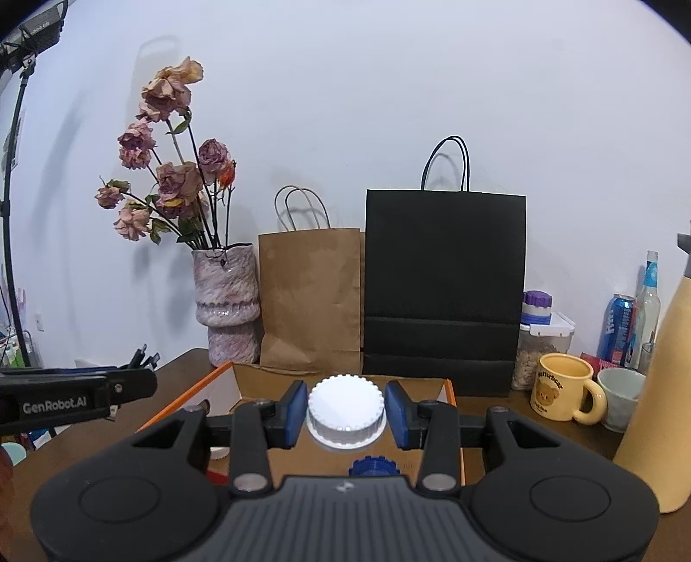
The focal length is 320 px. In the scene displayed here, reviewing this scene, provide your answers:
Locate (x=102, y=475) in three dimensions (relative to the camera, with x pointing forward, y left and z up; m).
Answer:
(0.045, 0.051, -0.034)

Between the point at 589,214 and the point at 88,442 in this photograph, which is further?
the point at 589,214

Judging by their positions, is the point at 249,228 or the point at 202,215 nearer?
the point at 202,215

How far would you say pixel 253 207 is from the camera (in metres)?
0.63

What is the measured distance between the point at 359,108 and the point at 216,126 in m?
0.33

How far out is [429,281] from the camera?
1.562ft

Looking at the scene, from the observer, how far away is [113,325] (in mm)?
830

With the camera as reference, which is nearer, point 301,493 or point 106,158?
point 301,493

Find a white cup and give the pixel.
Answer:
[622, 396]

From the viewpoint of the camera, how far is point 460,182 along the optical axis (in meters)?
0.53

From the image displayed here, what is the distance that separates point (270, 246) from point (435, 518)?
596 mm

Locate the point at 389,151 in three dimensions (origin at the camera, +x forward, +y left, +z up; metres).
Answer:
(0.538, -0.080, 0.296)

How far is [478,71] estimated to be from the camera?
450 millimetres

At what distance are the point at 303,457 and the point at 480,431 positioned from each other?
32.6 cm

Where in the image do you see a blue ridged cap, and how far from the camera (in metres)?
(373,466), 0.319 metres

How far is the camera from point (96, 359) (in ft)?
2.97

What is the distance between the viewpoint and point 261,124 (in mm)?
575

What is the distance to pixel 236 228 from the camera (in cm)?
64.7

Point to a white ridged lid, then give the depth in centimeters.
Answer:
[345,409], 13.1 centimeters

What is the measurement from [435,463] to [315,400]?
7.9cm

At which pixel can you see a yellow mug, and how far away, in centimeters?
(561, 387), 38.0 centimeters
